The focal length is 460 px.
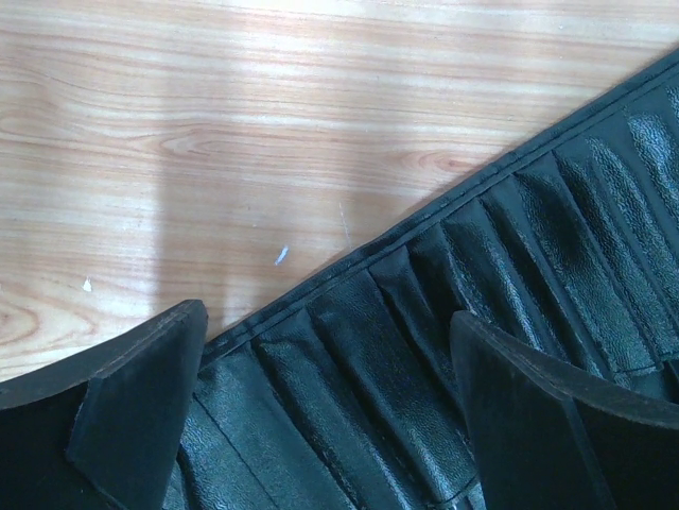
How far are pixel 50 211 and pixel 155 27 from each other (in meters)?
0.067

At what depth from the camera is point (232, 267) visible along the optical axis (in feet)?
0.494

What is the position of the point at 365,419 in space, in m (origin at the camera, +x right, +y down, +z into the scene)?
(0.009, 0.055, 0.153)

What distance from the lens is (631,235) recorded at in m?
0.153

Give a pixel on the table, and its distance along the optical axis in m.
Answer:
[83,128], 0.142 m

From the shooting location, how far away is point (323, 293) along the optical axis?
151 mm

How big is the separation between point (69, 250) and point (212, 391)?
66 millimetres

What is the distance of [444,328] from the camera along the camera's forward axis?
0.152 metres

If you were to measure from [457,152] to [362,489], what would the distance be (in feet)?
0.387

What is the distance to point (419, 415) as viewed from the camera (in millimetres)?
154

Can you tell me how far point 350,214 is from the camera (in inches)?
5.98

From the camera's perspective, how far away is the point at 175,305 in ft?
0.456

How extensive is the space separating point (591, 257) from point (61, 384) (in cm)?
15.4

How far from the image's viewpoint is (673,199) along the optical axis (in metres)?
0.153

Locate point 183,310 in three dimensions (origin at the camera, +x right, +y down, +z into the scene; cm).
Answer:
(-4.5, 1.6, 13.0)
